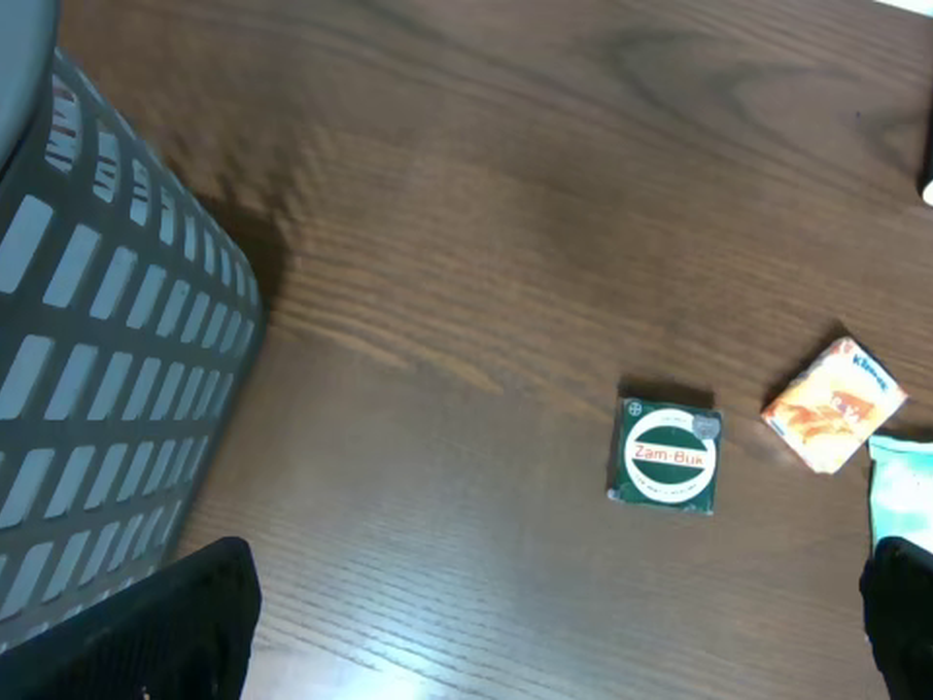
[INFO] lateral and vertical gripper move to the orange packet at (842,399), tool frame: 7.0 inches right / 5.0 inches down
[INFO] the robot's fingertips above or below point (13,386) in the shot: below
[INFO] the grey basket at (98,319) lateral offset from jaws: 6.2 inches left
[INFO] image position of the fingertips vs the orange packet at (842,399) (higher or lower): lower
